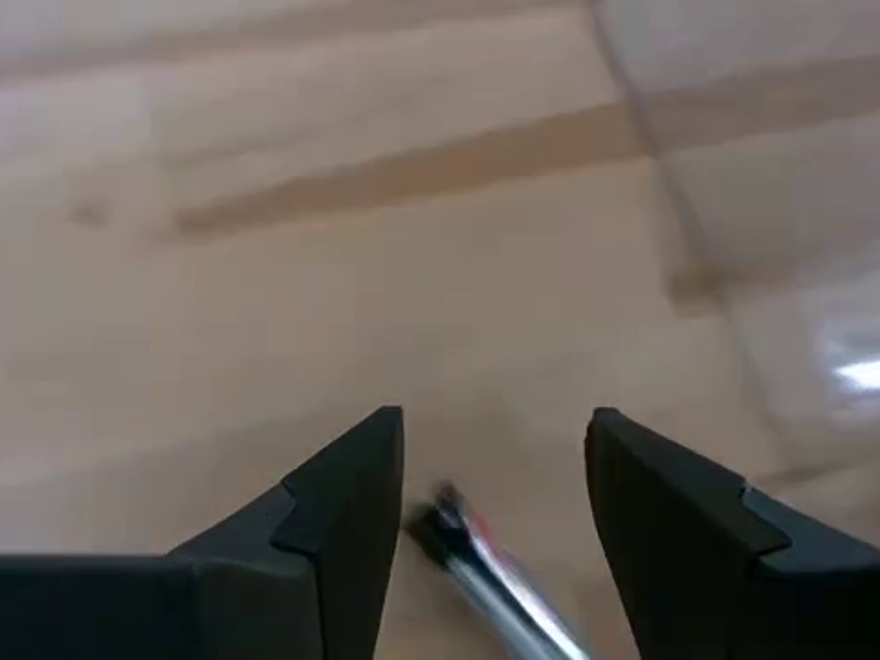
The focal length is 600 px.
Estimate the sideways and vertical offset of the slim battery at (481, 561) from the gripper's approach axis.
Shift 0.3 cm to the left and 3.7 cm down.
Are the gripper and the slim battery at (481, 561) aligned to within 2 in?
Yes
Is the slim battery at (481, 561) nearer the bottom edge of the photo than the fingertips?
Yes.
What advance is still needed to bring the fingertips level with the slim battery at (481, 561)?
1.1 cm from the fingertips.
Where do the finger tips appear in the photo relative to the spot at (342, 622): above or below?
The finger tips appear above the spot at (342, 622) in the photo.
